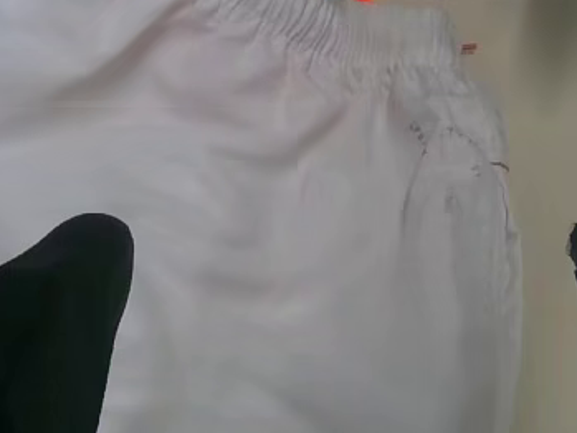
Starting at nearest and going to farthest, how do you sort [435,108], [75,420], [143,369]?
1. [75,420]
2. [143,369]
3. [435,108]

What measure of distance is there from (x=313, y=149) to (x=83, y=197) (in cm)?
8.2

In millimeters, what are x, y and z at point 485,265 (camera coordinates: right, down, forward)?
(61, 15, 204)

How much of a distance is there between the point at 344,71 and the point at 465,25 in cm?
6.4

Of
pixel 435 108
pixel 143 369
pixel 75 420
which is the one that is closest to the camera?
pixel 75 420

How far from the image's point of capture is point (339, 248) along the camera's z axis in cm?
21.1

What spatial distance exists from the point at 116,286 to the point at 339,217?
131 millimetres

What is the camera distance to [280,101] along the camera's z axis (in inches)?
10.01

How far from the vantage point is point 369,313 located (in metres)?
0.20

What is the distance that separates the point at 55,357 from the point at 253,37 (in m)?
0.23

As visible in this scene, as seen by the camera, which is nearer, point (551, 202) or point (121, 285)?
point (121, 285)

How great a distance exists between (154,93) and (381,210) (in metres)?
0.10

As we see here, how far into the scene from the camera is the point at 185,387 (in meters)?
0.18

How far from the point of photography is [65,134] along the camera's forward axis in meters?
0.24

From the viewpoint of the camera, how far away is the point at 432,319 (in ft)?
0.64

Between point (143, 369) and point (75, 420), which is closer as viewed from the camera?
point (75, 420)

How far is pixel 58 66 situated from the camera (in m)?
0.27

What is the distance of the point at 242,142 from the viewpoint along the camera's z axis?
9.50 inches

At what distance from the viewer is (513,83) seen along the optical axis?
25.8 centimetres

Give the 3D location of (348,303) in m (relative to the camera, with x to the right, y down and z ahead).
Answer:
(0.018, 0.026, 0.199)

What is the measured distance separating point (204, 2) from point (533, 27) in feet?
0.48

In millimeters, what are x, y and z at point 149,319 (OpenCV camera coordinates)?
(-41, 31, 196)
